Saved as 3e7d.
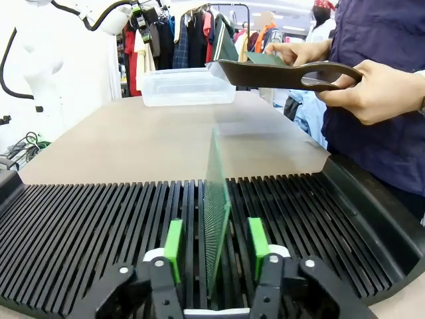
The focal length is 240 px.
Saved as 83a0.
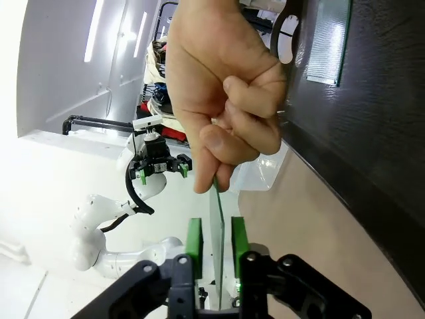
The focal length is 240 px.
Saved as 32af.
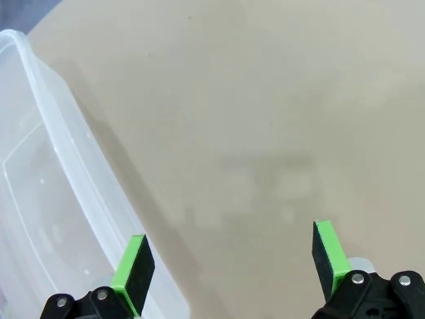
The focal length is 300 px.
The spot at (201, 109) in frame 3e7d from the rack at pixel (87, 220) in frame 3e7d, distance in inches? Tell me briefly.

Around 20 in, point to point.

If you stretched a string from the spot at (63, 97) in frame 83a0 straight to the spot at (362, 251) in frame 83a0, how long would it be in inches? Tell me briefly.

That's roughly 112 in.

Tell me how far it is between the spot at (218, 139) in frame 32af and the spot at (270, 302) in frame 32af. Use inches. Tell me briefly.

Estimated: 6 in.

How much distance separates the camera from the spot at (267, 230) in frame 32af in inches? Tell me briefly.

Estimated at 10 in.

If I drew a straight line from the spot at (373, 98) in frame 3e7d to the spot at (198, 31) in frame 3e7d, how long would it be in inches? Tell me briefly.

I'd say 67 in.

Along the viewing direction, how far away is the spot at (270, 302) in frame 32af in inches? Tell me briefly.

It's about 10 in away.

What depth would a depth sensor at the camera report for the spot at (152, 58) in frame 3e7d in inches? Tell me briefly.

About 71 in.

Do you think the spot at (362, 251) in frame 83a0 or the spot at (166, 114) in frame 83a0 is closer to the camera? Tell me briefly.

The spot at (362, 251) in frame 83a0 is closer.

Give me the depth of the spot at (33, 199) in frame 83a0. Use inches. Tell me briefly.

The camera is 72 in from the spot at (33, 199) in frame 83a0.

